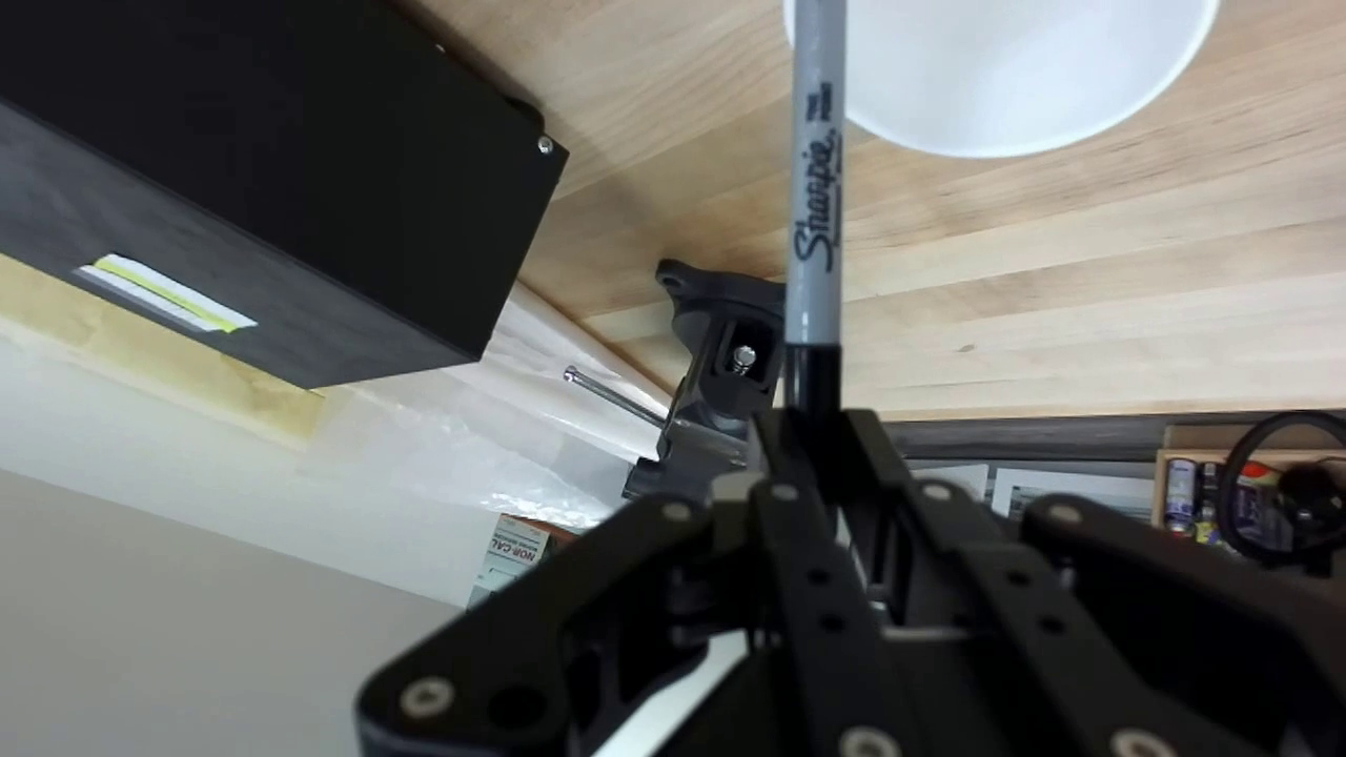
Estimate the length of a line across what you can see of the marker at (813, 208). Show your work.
Physical span ≈ 1.0 cm
Endpoints: (791, 208), (841, 208)
Span in pixels = 841 - 791 = 50 px
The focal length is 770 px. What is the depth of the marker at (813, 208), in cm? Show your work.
Depth = focal length · physical span / span in pixels = 770 · 1.0 / 50 = 15.4 cm
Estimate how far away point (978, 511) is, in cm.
12.3
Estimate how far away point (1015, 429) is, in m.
2.77
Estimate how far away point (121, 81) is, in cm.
29.3
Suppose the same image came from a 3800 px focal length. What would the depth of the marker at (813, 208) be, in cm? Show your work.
Depth = focal length · physical span / span in pixels = 3800 · 1.0 / 50 = 76.0 cm
